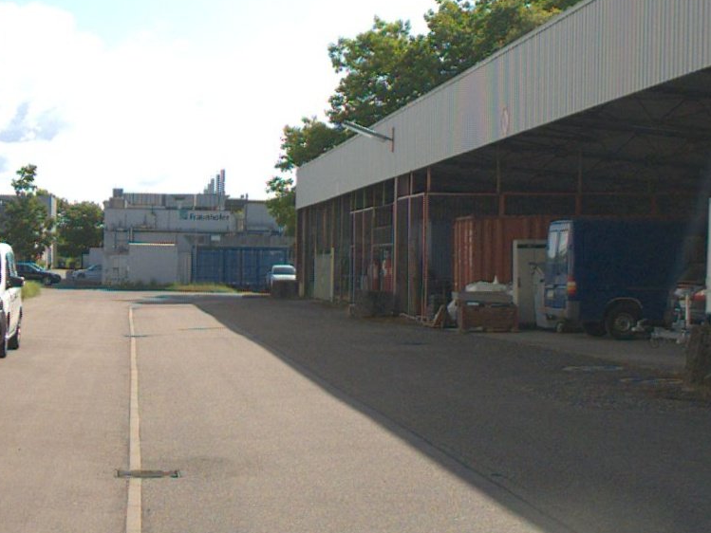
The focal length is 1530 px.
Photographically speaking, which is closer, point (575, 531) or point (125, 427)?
point (575, 531)

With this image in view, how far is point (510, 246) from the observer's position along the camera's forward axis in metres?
38.4

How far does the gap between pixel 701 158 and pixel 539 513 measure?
41.7 meters

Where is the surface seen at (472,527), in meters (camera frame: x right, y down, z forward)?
(0.67, 1.45, 9.11)

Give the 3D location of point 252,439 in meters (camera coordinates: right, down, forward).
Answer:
(-0.92, 1.49, 13.86)

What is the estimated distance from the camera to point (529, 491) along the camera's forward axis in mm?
10533

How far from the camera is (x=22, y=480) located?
1095cm

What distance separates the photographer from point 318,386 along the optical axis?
1943cm

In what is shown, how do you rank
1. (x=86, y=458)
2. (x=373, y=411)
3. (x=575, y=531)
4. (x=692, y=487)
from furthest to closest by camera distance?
(x=373, y=411) > (x=86, y=458) > (x=692, y=487) > (x=575, y=531)

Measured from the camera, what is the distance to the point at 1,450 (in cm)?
1268

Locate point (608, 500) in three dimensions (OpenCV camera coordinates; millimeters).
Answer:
(1611, 1434, 10168)

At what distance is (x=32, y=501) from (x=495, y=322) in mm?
24737

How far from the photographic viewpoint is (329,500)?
10.3m

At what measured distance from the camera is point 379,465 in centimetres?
1190

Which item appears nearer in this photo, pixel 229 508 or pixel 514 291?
pixel 229 508

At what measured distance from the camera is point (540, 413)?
621 inches

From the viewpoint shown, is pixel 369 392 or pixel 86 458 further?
pixel 369 392

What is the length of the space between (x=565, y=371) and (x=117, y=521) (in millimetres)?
13224

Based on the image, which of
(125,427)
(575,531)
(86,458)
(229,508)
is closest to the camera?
(575,531)

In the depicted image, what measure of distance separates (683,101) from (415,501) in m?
25.1

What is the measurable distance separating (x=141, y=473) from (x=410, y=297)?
3103 centimetres

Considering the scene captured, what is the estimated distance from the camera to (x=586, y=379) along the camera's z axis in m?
20.0

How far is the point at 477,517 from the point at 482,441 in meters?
3.88
